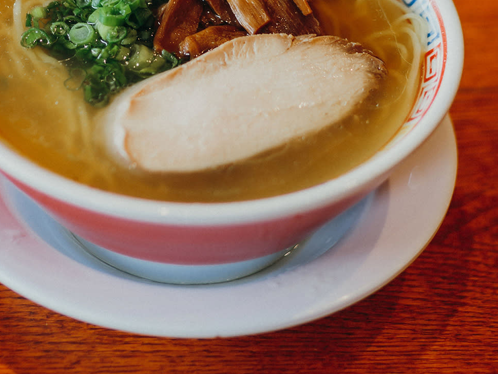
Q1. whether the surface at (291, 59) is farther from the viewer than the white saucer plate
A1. yes

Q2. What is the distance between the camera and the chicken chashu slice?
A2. Approximately 15.5 in.

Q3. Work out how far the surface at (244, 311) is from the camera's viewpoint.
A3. 13.8 in or so.

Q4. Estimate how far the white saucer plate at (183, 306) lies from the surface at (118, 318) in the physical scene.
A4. Straight line: 0.9 in.

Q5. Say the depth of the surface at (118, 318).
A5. Roughly 13.6 in from the viewpoint.

